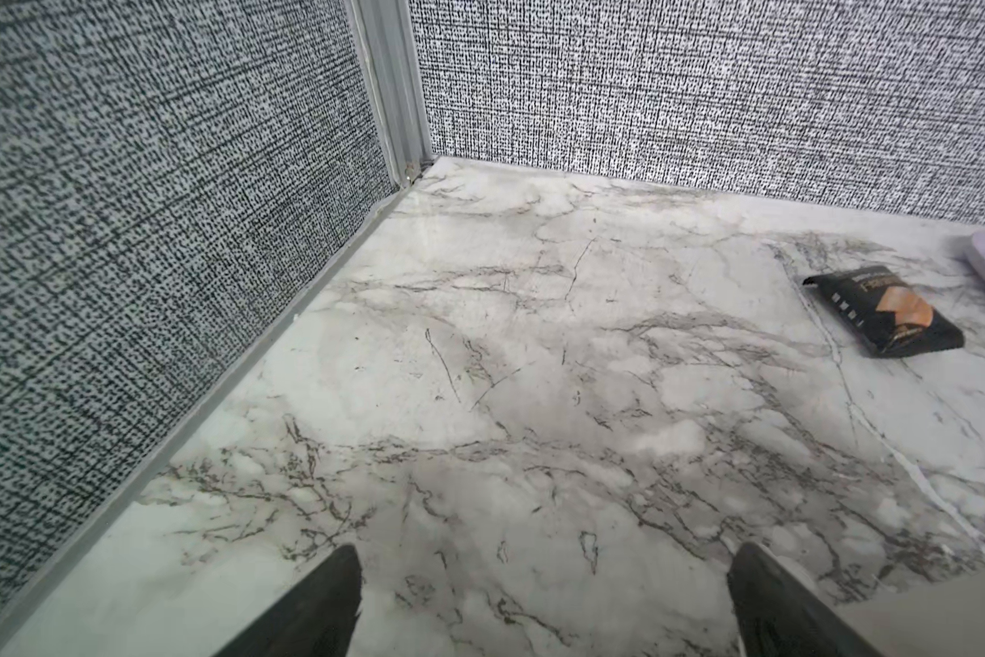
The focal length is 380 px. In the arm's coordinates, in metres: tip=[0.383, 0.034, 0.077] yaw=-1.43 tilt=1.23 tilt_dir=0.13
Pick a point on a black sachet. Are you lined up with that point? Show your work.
Black sachet: pixel (899, 324)
Spot straight below the gripper: (531, 625)
Gap right in the picture ≈ 0.224 m
Gap up in the picture ≈ 0.138 m
Picture right, in the arm's axes = (cos(yaw), sin(yaw)) = (cos(-1.43), sin(-1.43)) = (0.140, -0.990)
Picture up, in the arm's axes = (-sin(yaw), cos(yaw)) = (0.990, 0.140)
Move = gap right × picture right + gap up × picture up = 0.224 × (0.140, -0.990) + 0.138 × (0.990, 0.140) = (0.168, -0.202) m
New position = tip + move = (0.383, 0.034) + (0.168, -0.202) = (0.551, -0.168) m
Length of the move = √(0.168² + (-0.202)²) = 0.263 m
Lined up (within 0.02 m)? 0.263 ≥ 0.02, so no
